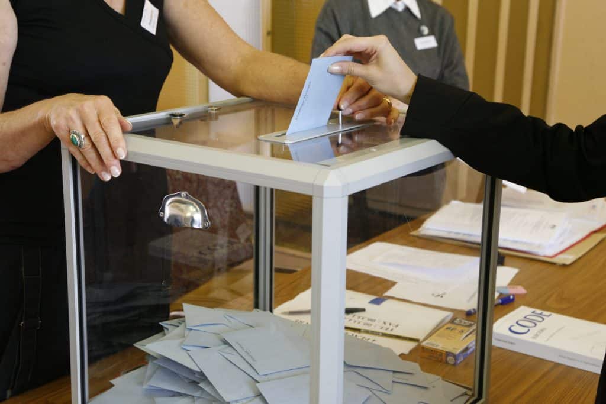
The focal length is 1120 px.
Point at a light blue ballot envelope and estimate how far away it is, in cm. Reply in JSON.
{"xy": [317, 96], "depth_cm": 159.0}
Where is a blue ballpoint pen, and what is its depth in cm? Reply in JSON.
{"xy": [496, 303], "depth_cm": 215.8}
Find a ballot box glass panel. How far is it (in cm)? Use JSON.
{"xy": [157, 258], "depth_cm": 179.1}
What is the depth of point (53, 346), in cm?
181.0
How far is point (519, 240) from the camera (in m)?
2.511
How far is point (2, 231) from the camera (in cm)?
183.3
